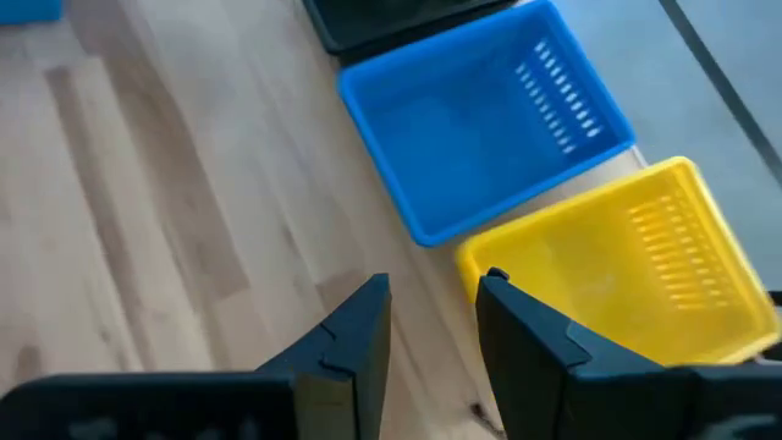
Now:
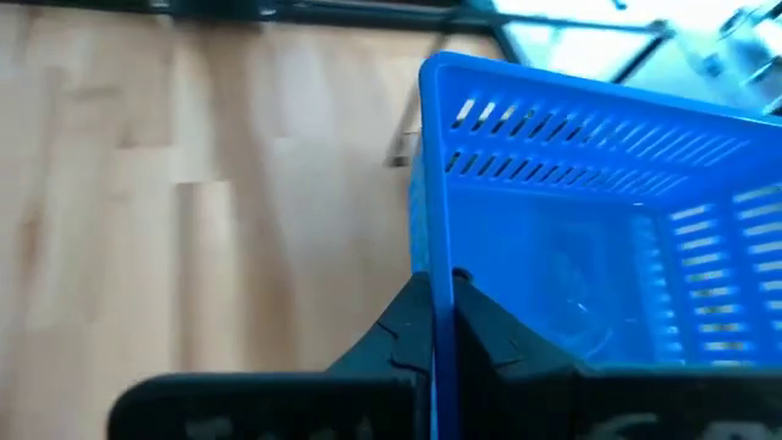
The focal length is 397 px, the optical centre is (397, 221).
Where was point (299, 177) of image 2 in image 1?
[175, 34]
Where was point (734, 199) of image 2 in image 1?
out of view
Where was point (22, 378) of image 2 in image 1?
out of view
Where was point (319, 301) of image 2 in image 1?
[223, 157]
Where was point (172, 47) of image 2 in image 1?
out of view
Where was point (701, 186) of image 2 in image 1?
out of view
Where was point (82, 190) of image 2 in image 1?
out of view
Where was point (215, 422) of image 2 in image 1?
on the gripper
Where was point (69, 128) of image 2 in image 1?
out of view
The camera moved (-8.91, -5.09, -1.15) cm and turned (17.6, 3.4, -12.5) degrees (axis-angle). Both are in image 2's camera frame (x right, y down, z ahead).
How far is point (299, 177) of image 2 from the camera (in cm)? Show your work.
Same point in image 1: (175, 34)
Lens distortion: small
With the camera's turn undone = (175, 34) rotated by (-17.6, -3.4, 12.5) degrees = (199, 122)
Disparity in x = 199 − 299 = -100 px
Pixels from centre = 199 − 397 = -198 px
Depth = (focal length × move right − pixels from centre × move ahead) / disparity = (397 × (-8.91) − (-198) × (-1.15)) / (-100) = (-3537.27 − 227.7) / (-100) = -3764.97 / (-100) = 37.6 cm
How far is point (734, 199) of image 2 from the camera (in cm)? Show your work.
Same point in image 1: out of view, so can't triangulate
Depth by eye ≈ 20.5 cm
